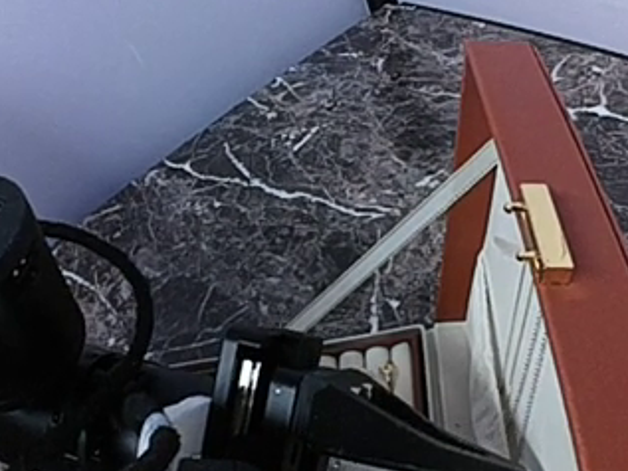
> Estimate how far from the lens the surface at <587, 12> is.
~62.6 centimetres
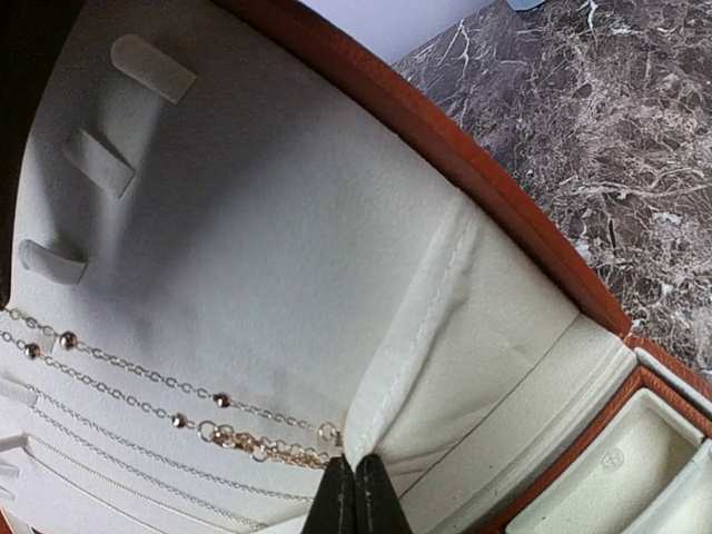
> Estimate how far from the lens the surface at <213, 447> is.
~10.1 centimetres
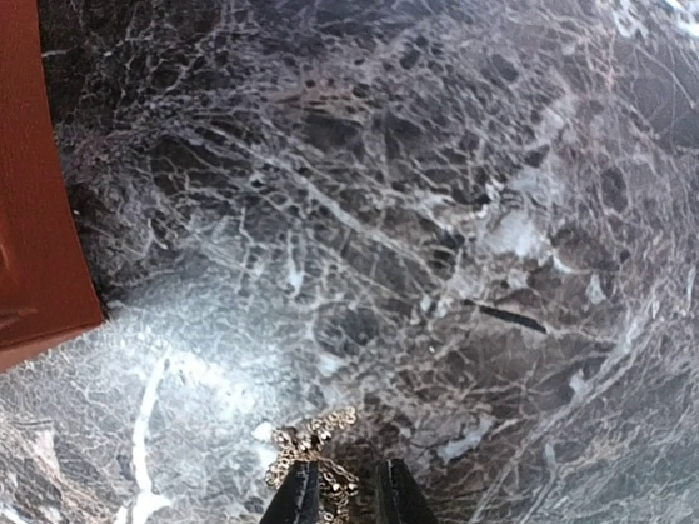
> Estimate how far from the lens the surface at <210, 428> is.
~9.9 centimetres
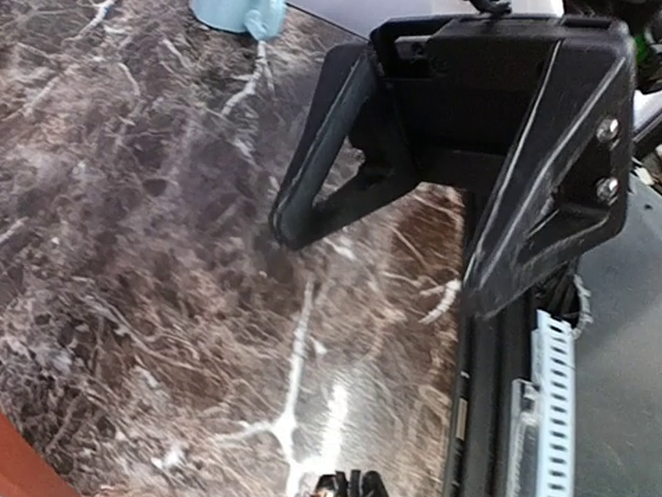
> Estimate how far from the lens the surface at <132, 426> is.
~23.2 centimetres
